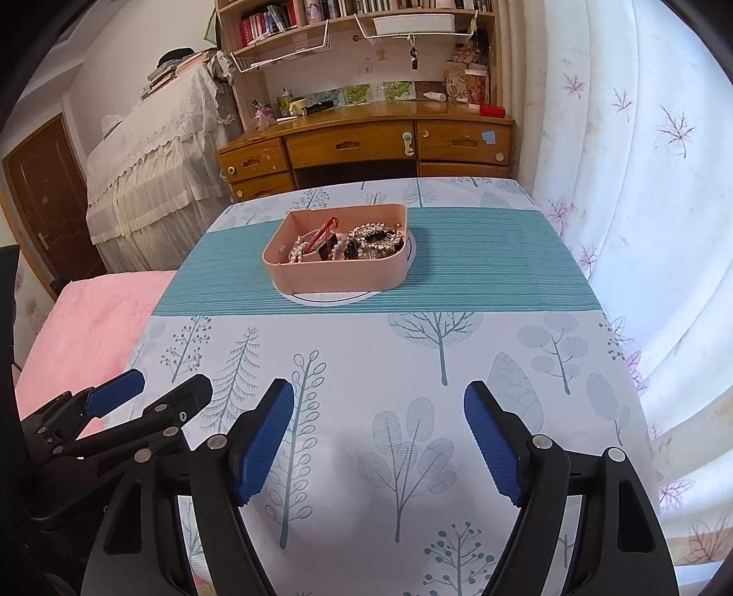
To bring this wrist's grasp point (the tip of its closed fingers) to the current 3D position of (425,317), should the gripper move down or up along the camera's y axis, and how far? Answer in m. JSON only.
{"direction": "up", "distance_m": 0.035}

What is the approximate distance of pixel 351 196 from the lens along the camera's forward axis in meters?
0.501

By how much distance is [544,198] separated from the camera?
61.2cm

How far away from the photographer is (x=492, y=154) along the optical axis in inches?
32.15

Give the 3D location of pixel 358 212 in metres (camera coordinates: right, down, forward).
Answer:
(-0.030, -0.148, 0.381)

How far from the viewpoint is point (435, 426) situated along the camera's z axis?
0.217 m

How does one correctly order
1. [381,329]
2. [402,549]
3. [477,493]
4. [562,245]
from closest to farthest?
[402,549] < [477,493] < [381,329] < [562,245]

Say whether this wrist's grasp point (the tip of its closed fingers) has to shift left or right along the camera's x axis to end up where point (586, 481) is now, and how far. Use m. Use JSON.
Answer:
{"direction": "right", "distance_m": 0.062}

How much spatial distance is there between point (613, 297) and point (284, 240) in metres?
0.536

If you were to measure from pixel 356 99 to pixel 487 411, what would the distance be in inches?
62.16

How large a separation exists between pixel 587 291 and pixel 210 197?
139.9 centimetres

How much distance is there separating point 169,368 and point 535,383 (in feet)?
1.381

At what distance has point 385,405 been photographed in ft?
0.772

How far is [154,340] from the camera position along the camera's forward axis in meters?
0.322

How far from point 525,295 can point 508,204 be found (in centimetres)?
23.0

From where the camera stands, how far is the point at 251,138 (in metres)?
0.894

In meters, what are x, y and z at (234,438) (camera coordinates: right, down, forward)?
(-0.046, 0.039, 0.074)

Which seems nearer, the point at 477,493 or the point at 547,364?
the point at 477,493

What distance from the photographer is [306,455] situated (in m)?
0.212

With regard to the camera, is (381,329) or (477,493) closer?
(477,493)

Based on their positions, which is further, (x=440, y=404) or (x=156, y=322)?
(x=156, y=322)

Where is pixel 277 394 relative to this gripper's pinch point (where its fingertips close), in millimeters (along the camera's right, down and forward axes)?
(-41, -5, -26)

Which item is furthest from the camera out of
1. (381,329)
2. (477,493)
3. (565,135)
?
(565,135)

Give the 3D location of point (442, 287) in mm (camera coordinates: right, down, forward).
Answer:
(74, -32, 318)

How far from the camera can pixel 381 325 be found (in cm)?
29.2

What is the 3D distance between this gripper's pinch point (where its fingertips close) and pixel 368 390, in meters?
0.122

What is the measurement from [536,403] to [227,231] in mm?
582
